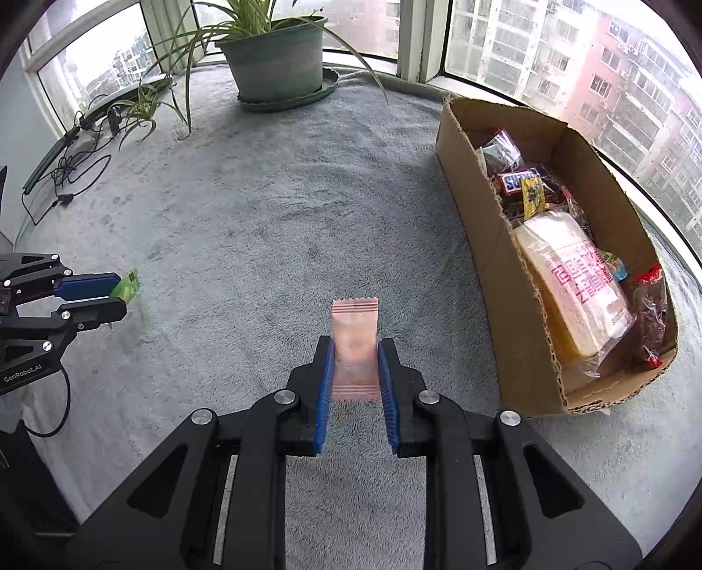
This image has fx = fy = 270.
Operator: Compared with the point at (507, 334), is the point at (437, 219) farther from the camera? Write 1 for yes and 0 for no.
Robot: 1
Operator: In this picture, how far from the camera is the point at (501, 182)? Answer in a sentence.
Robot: Looking through the camera, the point at (501, 182) is about 0.168 m away.
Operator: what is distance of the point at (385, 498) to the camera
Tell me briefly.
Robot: The camera depth at the point at (385, 498) is 0.116 m.
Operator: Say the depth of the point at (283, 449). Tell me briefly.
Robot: The point at (283, 449) is at a depth of 0.062 m.
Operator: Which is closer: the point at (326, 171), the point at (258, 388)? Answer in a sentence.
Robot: Out of the point at (326, 171) and the point at (258, 388), closest to the camera is the point at (258, 388).
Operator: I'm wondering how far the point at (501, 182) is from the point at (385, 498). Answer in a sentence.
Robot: The vector from the point at (385, 498) to the point at (501, 182) has a length of 0.223 m.
